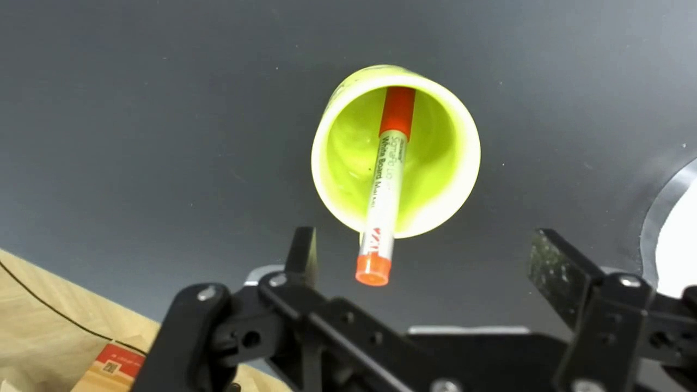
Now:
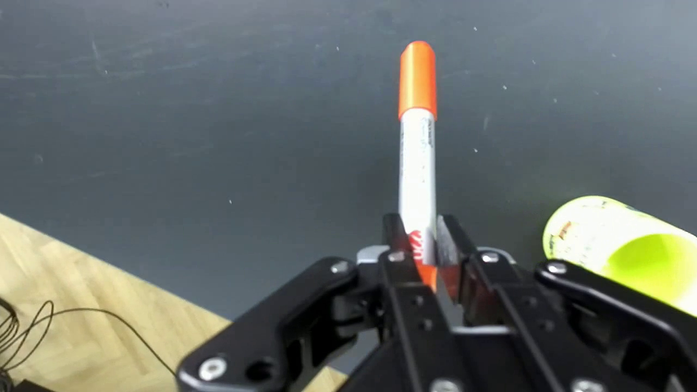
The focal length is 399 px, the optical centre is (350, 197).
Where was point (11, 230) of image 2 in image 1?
out of view
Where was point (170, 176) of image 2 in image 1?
out of view
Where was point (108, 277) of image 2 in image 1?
out of view
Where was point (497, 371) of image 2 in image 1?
on the gripper
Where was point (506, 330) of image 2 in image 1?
on the gripper
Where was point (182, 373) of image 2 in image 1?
on the gripper
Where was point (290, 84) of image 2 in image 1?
out of view
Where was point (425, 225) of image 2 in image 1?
moved
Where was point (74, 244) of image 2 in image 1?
out of view
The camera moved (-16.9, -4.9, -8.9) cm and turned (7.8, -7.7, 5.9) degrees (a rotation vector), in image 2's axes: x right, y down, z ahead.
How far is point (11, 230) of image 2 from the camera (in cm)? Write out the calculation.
Same point in image 1: out of view, so can't triangulate
Depth ≈ 137.3 cm
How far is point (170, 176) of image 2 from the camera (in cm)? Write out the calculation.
Same point in image 1: out of view, so can't triangulate
Depth ≈ 40.7 cm
